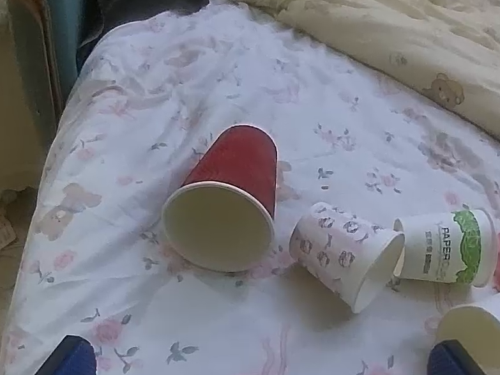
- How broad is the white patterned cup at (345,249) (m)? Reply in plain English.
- About 0.056m, judging by the image.
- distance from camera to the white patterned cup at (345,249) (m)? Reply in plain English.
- 0.274m, roughly.
